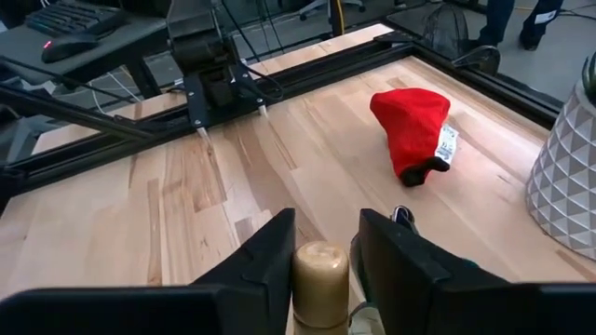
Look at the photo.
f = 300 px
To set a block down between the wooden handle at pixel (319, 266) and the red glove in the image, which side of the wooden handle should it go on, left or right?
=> Right.
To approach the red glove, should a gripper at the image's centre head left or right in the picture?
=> Right.
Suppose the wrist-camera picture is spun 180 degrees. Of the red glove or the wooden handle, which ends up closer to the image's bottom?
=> The red glove.
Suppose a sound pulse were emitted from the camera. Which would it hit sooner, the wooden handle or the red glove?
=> The wooden handle.
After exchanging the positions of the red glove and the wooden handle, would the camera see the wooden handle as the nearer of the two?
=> No.
